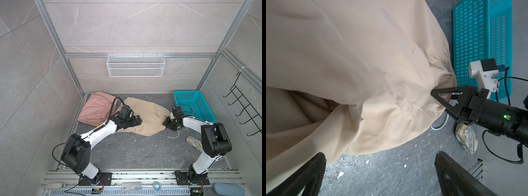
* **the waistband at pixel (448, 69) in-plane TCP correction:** Right 201 mm, then up 5 mm
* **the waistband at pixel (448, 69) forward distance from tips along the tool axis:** 261 mm
